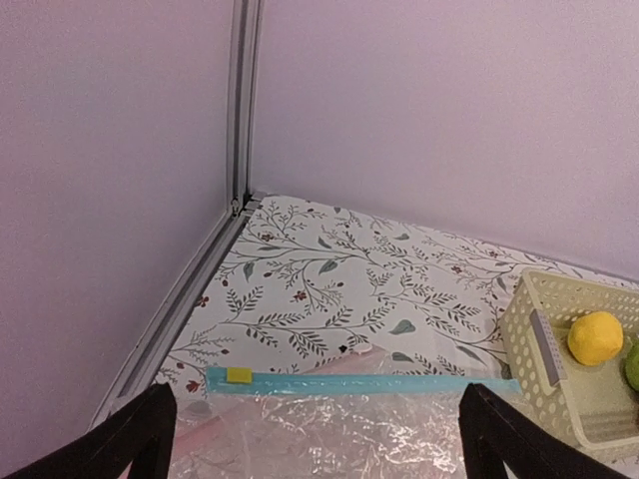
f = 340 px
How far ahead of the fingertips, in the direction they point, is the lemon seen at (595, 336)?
about 0.151 m

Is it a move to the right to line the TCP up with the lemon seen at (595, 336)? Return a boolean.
true

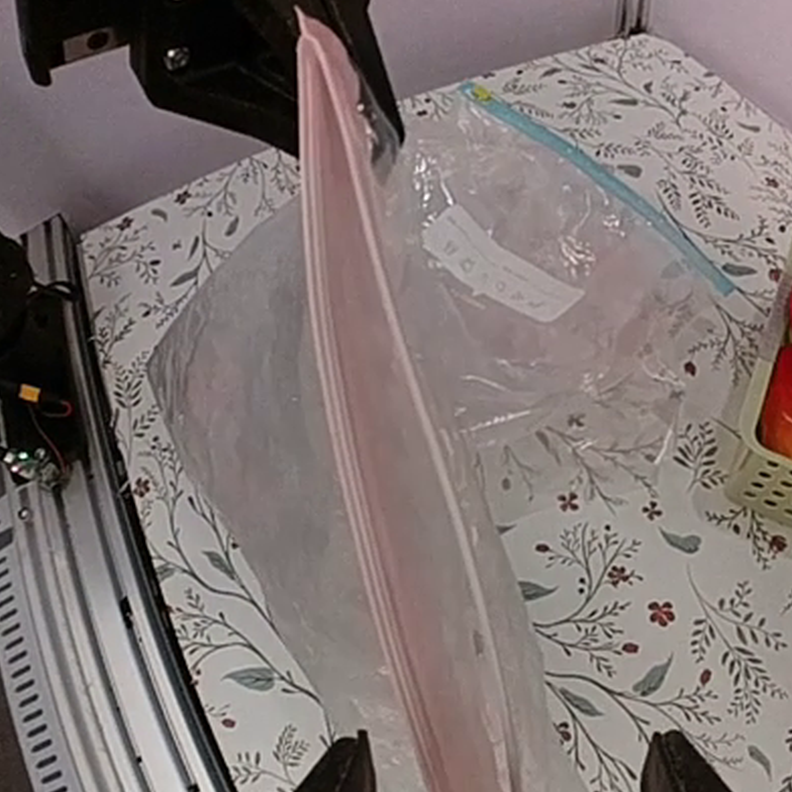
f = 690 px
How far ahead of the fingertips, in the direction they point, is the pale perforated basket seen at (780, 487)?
about 0.268 m

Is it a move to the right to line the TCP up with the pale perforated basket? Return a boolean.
true

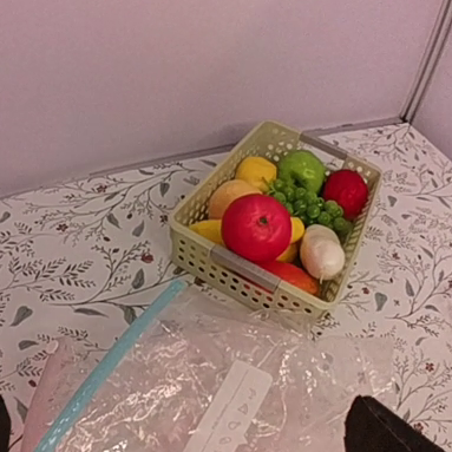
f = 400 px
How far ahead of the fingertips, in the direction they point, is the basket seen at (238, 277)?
about 0.308 m

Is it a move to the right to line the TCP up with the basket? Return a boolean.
true

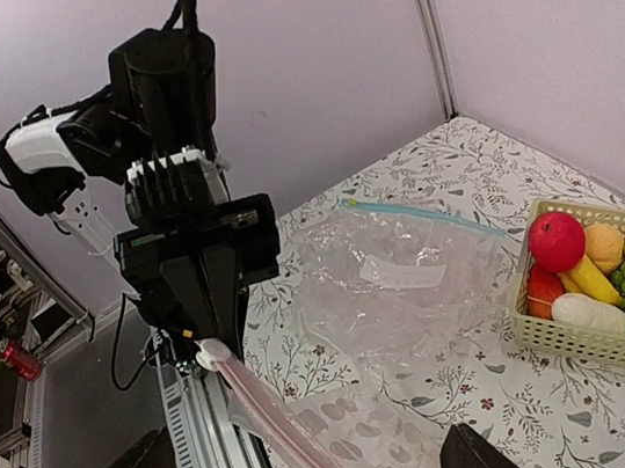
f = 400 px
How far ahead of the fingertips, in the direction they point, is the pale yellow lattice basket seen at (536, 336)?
about 0.265 m

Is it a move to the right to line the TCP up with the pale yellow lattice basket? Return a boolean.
true

